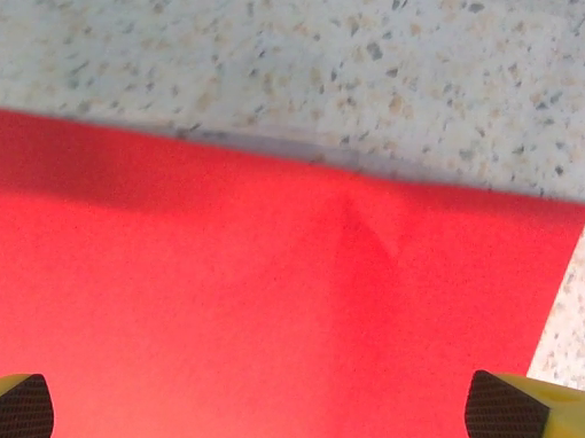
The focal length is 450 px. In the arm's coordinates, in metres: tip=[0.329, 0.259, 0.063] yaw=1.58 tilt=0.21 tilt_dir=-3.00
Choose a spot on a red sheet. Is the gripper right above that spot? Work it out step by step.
Red sheet: pixel (247, 327)
Where the gripper would land: (263, 296)
Gap right in the picture ≈ -0.005 m
Gap up in the picture ≈ -0.012 m
Picture right, in the arm's axes = (cos(yaw), sin(yaw)) = (cos(1.58), sin(1.58)) = (-0.009, 1.000)
Picture up, in the arm's axes = (-sin(yaw), cos(yaw)) = (-1.000, -0.009)
Move = gap right × picture right + gap up × picture up = -0.005 × (-0.009, 1.000) + (-0.012) × (-1.000, -0.009) = (0.012, -0.005) m
Target = tip + move = (0.329, 0.259) + (0.012, -0.005) = (0.341, 0.254) m
Length of the move = √(0.012² + (-0.005)²) = 0.013 m
Lined up (within 0.02 m)? 0.013 < 0.02, so yes
